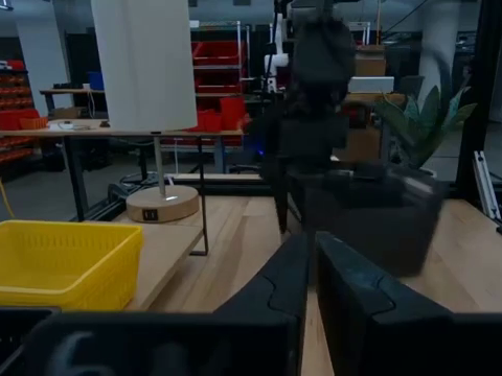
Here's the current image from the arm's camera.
alignment offset from the gripper's centerline to the yellow basket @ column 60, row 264	left by 24.4 centimeters, then down by 13.5 centimeters
the yellow basket forward offset from the jaw tips along the tool axis	20.3 centimeters
